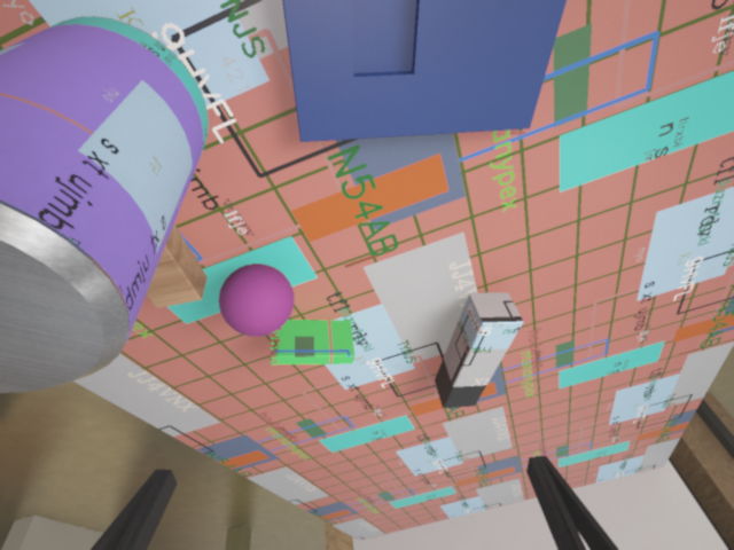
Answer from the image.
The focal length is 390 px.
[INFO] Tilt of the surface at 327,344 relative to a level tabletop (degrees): 90 deg
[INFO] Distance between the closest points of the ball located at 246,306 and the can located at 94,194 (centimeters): 5.8 centimetres
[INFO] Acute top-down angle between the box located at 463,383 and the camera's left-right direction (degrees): 84 deg
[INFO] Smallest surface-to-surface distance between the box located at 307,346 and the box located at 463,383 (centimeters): 8.4 centimetres
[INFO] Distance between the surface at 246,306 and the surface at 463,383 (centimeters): 18.9 centimetres
